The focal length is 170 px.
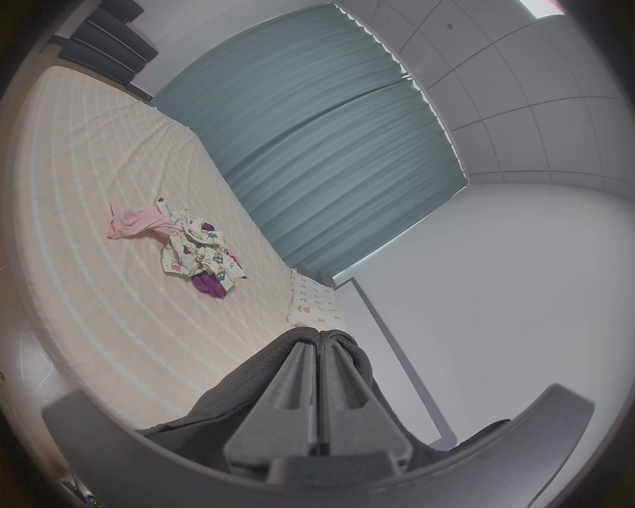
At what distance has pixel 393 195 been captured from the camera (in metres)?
1.784

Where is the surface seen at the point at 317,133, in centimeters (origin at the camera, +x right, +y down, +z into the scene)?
(0.8, -123.5, 154.5)

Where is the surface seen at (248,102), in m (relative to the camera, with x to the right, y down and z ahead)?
(-0.723, -1.607, 1.376)

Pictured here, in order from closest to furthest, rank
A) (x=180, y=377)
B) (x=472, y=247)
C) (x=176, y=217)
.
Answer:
1. (x=180, y=377)
2. (x=176, y=217)
3. (x=472, y=247)

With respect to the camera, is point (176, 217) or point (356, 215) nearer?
point (176, 217)

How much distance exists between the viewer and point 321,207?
1772 mm

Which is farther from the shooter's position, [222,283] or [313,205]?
[313,205]

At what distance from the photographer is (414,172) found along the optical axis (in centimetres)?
171.9

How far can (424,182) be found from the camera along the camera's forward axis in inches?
68.98

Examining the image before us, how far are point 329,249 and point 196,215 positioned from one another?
1.423 meters

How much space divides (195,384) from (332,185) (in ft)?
5.928

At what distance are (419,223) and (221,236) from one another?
79.65 inches

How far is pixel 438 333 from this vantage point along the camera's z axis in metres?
0.696

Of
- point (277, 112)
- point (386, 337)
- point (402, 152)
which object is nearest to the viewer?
point (386, 337)

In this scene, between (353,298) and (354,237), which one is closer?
(353,298)

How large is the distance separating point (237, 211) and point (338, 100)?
157.8 cm

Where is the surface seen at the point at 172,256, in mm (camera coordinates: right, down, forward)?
(-449, 9, 437)

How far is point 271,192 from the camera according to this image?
1.684 m

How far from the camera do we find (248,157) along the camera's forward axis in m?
1.553

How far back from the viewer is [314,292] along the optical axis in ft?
4.393

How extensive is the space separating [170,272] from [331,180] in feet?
5.342

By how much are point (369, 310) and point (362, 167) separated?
1.421 m

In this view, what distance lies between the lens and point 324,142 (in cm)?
157.5
